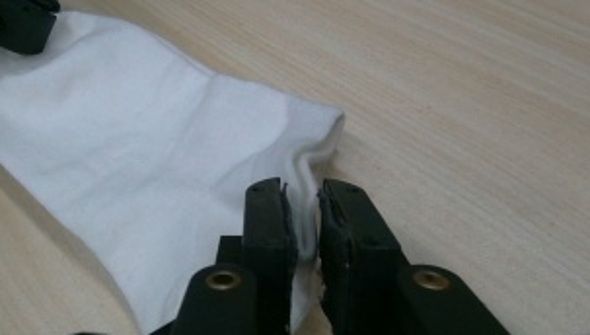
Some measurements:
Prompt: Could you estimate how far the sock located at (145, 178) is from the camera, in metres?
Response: Approx. 0.148 m.

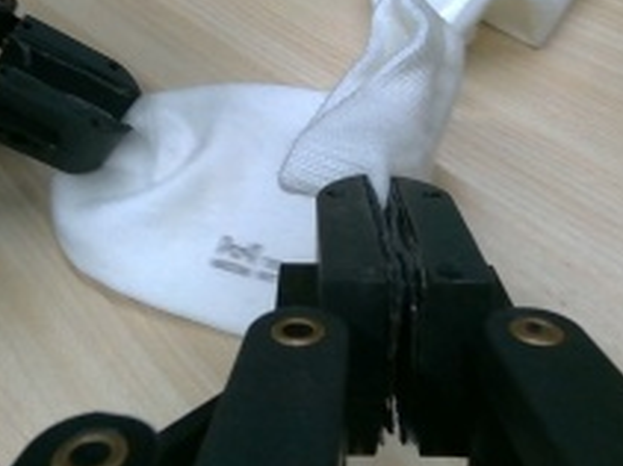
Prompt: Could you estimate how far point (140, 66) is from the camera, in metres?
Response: Approx. 0.225 m.

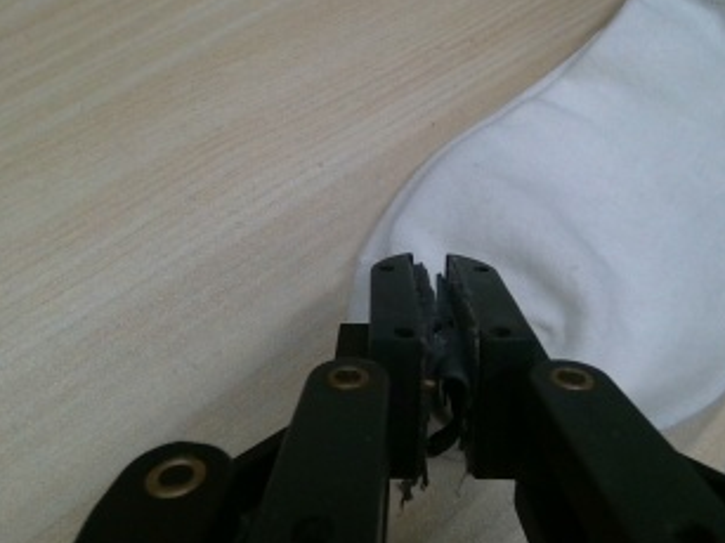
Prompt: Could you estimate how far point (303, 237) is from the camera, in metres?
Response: Approx. 0.124 m.

